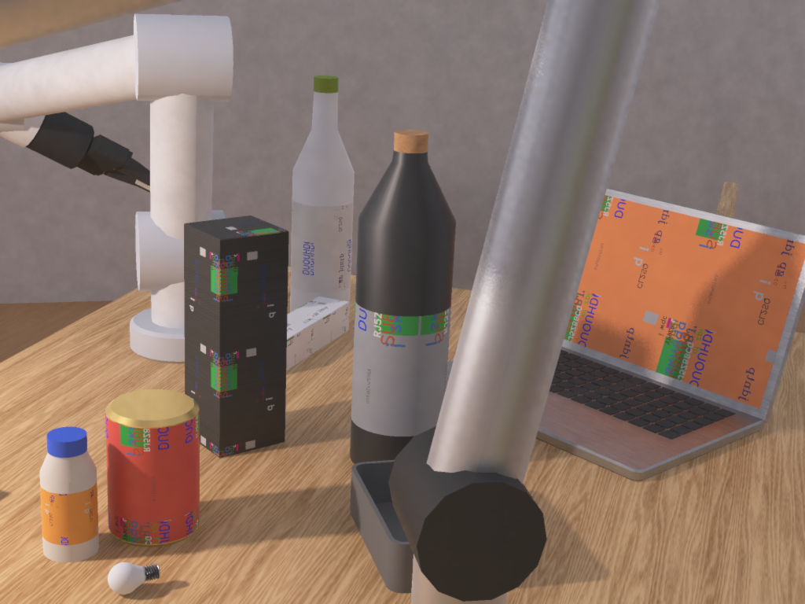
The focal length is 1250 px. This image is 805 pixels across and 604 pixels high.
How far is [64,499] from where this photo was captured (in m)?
0.957

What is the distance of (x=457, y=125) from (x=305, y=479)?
3.085m

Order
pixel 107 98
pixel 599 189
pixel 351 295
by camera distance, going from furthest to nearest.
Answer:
pixel 351 295, pixel 107 98, pixel 599 189

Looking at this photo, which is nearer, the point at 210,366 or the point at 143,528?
the point at 143,528

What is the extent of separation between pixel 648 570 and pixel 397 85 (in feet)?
10.390

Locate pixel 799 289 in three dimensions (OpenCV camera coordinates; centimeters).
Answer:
(40.7, -1.3, 128.0)

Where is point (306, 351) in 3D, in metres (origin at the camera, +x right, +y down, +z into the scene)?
(-0.111, 0.057, 1.435)

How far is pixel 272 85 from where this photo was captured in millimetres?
3933

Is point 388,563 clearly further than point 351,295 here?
No

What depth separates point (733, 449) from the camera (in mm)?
1244

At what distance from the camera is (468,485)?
2.371 ft

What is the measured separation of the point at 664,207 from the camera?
4.610 ft

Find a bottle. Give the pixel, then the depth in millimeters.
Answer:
(68, 497), 957 millimeters

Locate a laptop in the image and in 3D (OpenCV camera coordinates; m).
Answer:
(673,336), at (0.299, 0.038, 1.377)

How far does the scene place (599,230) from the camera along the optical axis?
1464 mm

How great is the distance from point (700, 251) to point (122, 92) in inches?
25.82

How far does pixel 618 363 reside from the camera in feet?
4.673

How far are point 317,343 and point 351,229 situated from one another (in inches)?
6.72

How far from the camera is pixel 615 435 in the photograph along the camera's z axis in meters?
1.234
